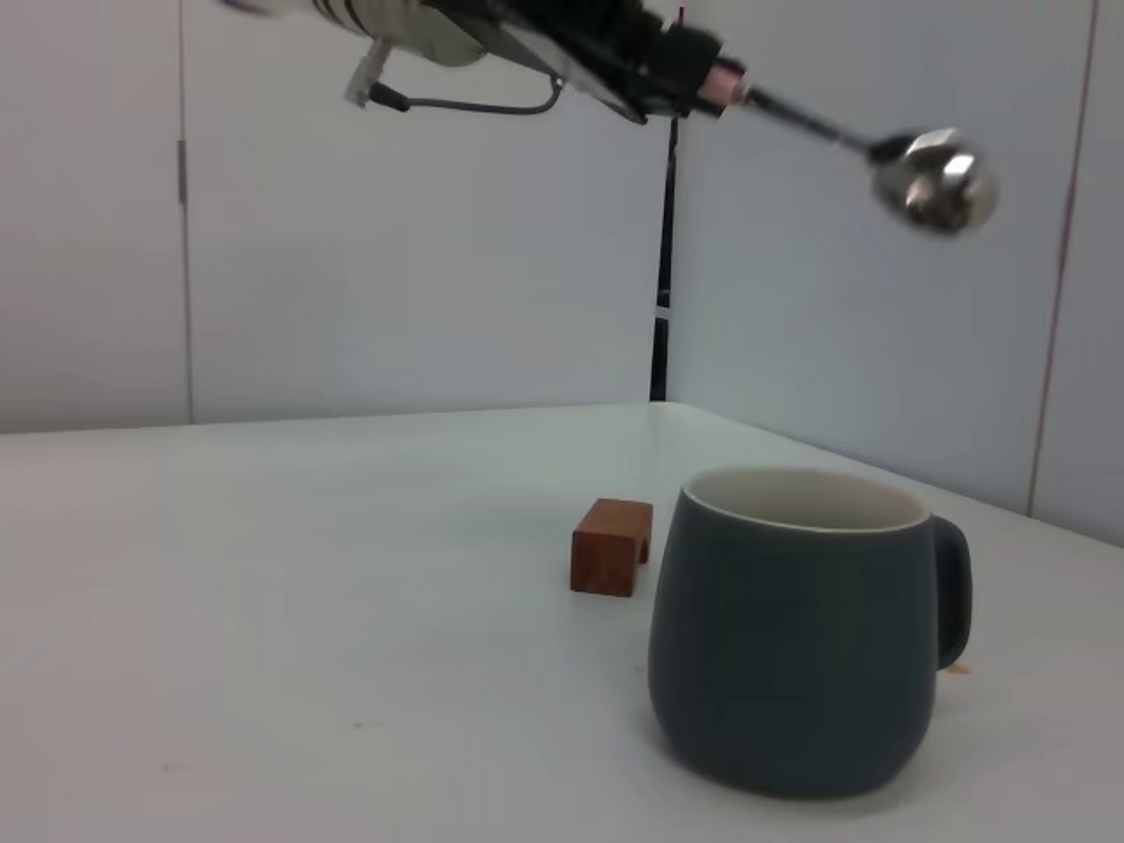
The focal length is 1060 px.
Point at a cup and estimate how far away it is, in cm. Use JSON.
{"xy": [796, 629], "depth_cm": 31.3}
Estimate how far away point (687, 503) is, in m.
0.34
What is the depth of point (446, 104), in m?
0.84
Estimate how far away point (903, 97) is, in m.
0.74
